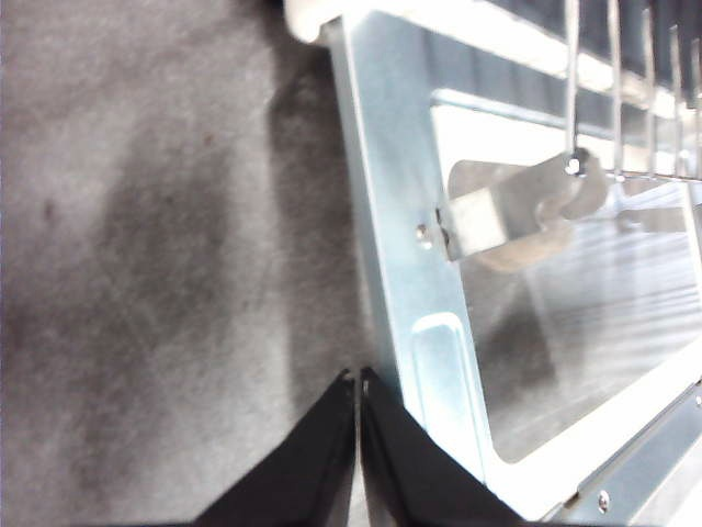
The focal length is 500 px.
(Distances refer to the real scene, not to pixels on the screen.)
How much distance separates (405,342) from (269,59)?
0.10 m

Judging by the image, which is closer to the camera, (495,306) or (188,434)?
(188,434)

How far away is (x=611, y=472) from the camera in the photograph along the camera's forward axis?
18.9 centimetres

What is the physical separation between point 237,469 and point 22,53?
0.11 meters

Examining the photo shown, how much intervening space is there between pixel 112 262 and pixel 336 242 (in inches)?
2.69

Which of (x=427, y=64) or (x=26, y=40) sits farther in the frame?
(x=427, y=64)

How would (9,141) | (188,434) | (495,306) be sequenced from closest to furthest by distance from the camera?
(9,141) → (188,434) → (495,306)

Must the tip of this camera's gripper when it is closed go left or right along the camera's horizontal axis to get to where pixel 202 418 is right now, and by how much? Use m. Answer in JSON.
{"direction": "left", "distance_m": 0.041}

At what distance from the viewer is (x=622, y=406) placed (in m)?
0.22

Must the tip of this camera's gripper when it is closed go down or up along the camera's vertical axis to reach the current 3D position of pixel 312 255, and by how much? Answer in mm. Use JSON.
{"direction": "up", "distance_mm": 30}

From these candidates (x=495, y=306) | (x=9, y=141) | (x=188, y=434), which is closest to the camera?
(x=9, y=141)

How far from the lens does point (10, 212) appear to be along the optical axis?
0.11m

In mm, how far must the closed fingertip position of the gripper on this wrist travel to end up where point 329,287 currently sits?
36

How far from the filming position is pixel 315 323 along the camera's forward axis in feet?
0.52

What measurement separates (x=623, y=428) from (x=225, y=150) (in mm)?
195

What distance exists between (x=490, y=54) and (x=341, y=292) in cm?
9.1

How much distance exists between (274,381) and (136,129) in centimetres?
7.8

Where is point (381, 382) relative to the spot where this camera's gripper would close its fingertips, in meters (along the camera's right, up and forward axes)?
(0.005, 0.001, -0.025)

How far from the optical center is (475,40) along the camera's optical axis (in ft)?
0.50

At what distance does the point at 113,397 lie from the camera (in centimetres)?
11.9

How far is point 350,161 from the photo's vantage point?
0.11 m

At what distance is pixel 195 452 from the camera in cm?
13.0

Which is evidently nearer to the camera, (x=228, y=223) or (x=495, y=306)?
(x=228, y=223)

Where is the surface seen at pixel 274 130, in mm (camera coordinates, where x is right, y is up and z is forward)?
(-26, 41, 152)

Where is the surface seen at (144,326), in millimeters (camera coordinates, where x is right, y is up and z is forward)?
(-53, -16, 124)

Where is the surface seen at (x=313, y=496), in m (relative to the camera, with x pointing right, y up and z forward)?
(-0.006, -0.033, 0.070)

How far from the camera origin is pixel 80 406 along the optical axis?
4.50 inches
